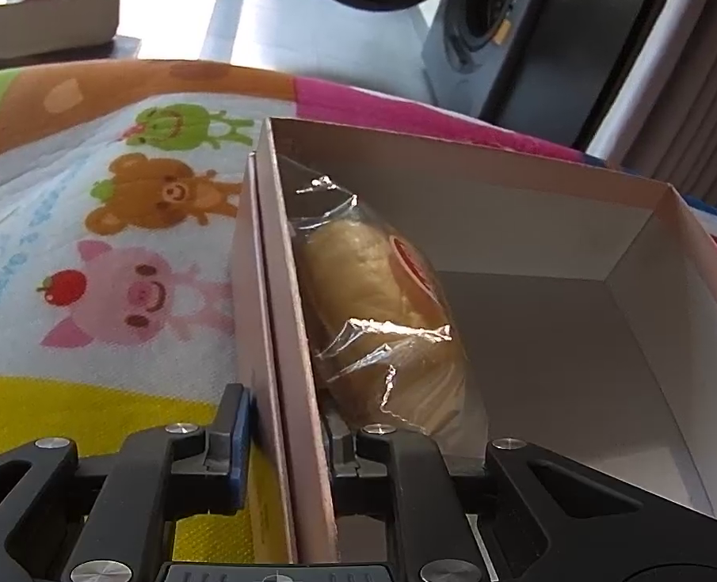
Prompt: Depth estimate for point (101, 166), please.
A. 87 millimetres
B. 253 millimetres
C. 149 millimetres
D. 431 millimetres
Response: B

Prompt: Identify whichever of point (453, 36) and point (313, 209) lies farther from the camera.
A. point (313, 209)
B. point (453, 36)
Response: B

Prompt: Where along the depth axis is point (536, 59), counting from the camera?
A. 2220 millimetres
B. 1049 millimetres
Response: B

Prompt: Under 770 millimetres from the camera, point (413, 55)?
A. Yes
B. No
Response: B

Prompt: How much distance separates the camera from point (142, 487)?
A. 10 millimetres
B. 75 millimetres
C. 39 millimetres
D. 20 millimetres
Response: B

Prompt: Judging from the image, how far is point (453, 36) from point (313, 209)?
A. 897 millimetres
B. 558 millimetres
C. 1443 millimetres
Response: C

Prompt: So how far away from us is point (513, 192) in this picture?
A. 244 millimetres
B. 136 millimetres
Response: A

